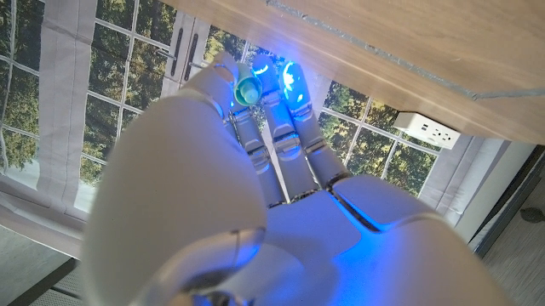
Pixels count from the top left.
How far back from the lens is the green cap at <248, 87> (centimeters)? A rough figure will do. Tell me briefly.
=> The range from the camera to the green cap at <248, 87> is 12 centimeters.
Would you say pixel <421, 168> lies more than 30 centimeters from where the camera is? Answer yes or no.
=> Yes
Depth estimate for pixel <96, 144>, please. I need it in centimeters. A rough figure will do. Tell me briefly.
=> Pixel <96, 144> appears at a camera distance of 64 centimeters.
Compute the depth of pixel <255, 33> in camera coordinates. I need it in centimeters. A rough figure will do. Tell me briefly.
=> In camera coordinates, pixel <255, 33> has a depth of 45 centimeters.
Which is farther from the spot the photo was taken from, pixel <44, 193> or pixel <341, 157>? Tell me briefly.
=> Depth comparison of pixel <44, 193> and pixel <341, 157>: the farther is pixel <44, 193>.
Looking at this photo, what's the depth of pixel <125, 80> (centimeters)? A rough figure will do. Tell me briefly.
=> The distance from the camera to pixel <125, 80> is 59 centimeters.
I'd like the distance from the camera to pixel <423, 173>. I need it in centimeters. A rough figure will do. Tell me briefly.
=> In camera coordinates, pixel <423, 173> has a depth of 59 centimeters.
